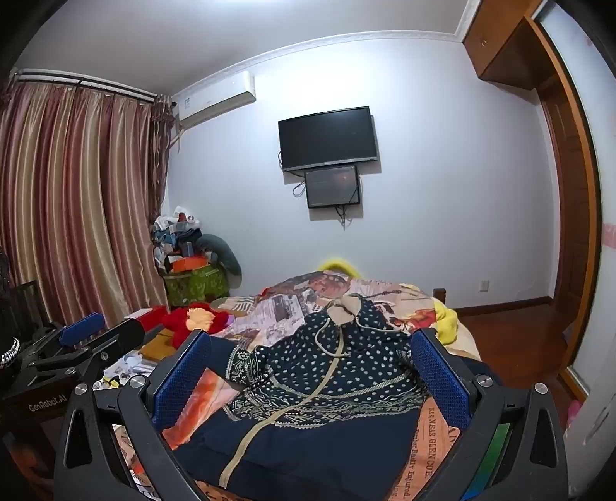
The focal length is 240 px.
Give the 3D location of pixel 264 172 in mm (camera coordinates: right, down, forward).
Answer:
(-361, -659, 1902)

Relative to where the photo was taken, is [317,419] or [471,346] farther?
[471,346]

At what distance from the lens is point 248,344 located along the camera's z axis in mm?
716

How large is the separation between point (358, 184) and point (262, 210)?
825mm

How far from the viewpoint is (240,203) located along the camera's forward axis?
2.002 meters

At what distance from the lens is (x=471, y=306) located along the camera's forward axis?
1.637 m

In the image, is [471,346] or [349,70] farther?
[349,70]

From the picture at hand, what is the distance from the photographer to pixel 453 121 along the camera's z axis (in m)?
1.431

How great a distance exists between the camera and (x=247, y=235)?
2.035 meters

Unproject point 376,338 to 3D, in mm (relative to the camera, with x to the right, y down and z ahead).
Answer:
(180, 229, 575)

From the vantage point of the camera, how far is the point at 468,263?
159.5 cm

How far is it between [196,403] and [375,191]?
66.67 inches

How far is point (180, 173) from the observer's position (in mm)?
2132

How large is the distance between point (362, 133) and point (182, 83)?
6.488 feet

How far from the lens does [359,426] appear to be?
250 mm

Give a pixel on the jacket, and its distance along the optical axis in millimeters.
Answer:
[308, 416], 320 millimeters

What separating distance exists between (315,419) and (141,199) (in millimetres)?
2263

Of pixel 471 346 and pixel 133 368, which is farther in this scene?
pixel 133 368
